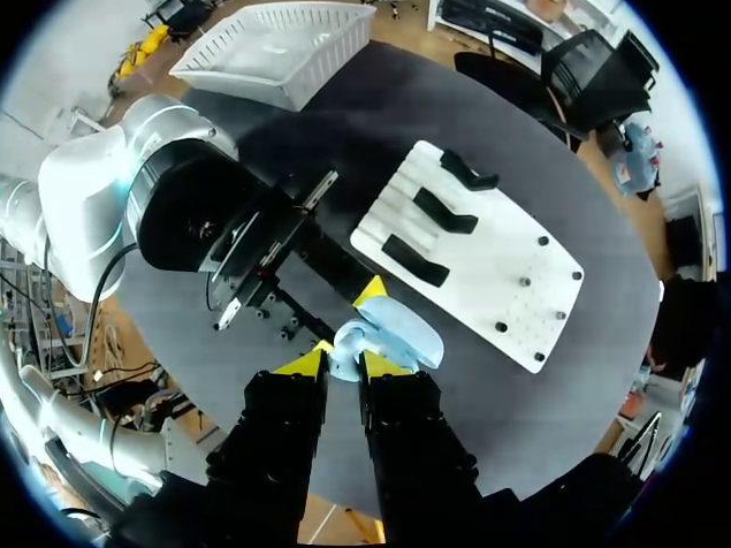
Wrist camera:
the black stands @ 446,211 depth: 24 cm.
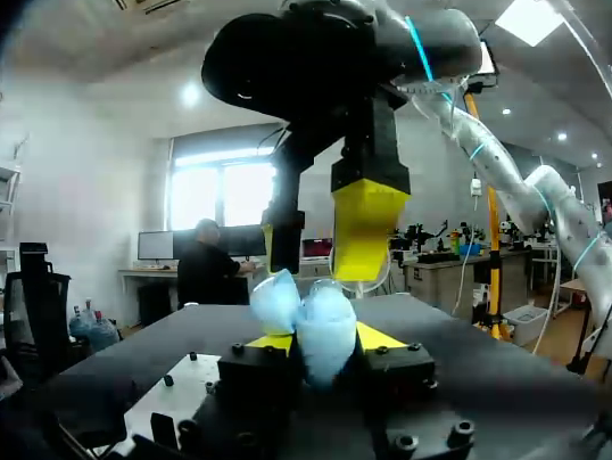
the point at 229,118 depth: 263 cm.
